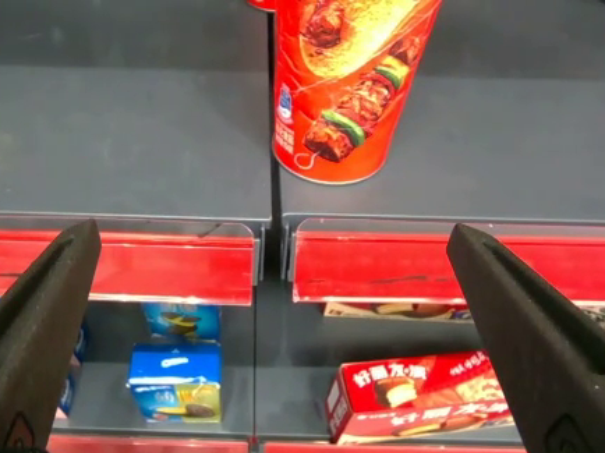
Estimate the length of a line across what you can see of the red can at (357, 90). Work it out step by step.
True size: about 6.2 cm
Opposite edges: (275, 89), (407, 92)
Apparent size = sqrt((407 - 275)^2 + (92 - 89)^2) = 132 px
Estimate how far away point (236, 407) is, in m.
0.51
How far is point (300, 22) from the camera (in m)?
0.19
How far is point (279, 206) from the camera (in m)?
0.24
